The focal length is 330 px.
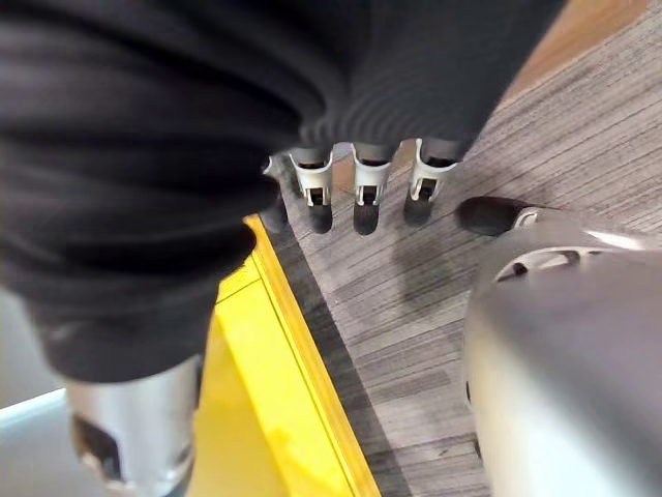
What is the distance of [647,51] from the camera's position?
18.32 inches

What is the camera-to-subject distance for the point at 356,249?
0.69 meters

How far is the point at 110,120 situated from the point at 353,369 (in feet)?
2.37

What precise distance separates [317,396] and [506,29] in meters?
0.54

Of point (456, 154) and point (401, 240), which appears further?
point (401, 240)

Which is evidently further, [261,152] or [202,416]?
[202,416]

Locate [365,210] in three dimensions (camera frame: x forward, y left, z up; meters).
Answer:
(0.176, -0.028, 0.030)

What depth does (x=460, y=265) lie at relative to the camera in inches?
23.38

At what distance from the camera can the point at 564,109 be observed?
0.51 meters

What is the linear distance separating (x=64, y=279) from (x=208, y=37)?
0.04 meters

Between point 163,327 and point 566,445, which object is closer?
point 163,327

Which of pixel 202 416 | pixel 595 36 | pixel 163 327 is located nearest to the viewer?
pixel 163 327

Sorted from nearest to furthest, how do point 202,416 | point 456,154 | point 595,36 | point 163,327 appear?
point 163,327, point 456,154, point 595,36, point 202,416

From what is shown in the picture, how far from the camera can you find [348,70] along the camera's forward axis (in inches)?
2.44

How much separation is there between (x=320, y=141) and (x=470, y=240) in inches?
22.40

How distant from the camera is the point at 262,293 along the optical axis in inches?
21.37

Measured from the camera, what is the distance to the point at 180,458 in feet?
0.22

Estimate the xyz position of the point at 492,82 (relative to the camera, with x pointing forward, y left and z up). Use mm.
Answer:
(77, -42, 43)

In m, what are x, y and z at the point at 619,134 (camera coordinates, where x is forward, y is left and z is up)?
(0.482, -0.455, 0.197)

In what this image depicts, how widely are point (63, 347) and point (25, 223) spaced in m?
0.02

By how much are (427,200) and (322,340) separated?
1.972 feet

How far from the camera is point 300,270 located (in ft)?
2.43

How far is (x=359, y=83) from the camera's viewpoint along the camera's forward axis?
67 mm
